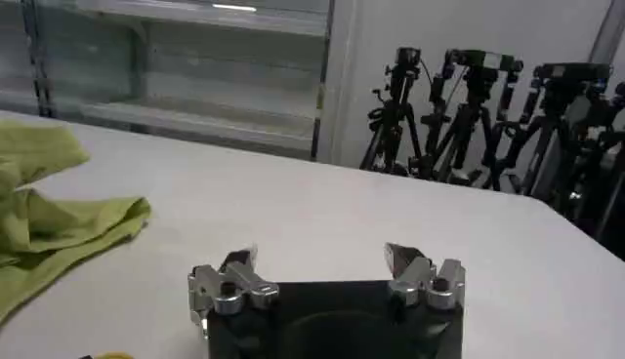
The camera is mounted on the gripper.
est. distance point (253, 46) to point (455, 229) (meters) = 1.140
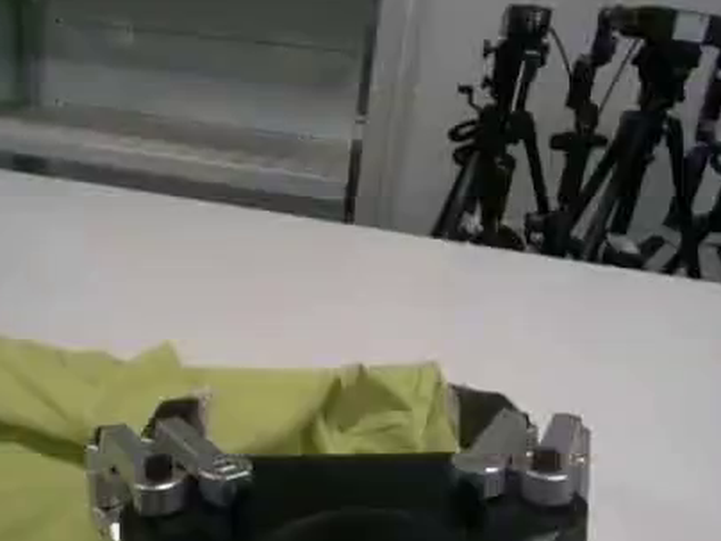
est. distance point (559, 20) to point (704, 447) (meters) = 1.321
